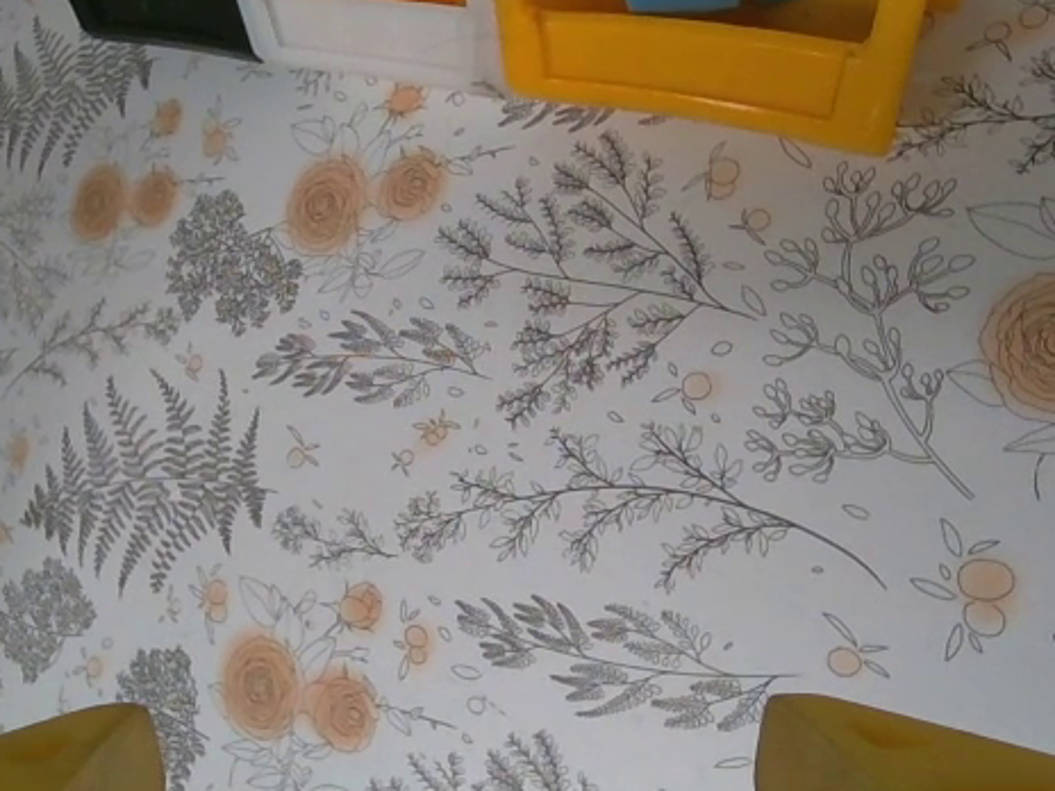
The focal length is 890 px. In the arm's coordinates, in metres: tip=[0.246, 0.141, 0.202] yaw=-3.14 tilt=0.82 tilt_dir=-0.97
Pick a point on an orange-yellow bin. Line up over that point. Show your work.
Orange-yellow bin: pixel (692, 73)
Spot straight below the gripper: (794, 643)
Gap right in the image: about -0.006 m
Gap up in the image: about 0.159 m
Image right, in the arm's axes = (cos(yaw), sin(yaw)) = (cos(-3.14), sin(-3.14)) = (-1.000, -0.002)
Image up, in the arm's axes = (-sin(yaw), cos(yaw)) = (0.002, -1.000)
Move = gap right * image right + gap up * image up = -0.006 * (-1.000, -0.002) + 0.159 * (0.002, -1.000) = (0.006, -0.159) m
Goal = tip + move = (0.246, 0.141) + (0.006, -0.159) = (0.252, -0.018) m
Distance to move = sqrt(0.006^2 + (-0.159)^2) = 0.159 m
Lined up before the move (within 0.02 m)? 0.159 >= 0.02, so no
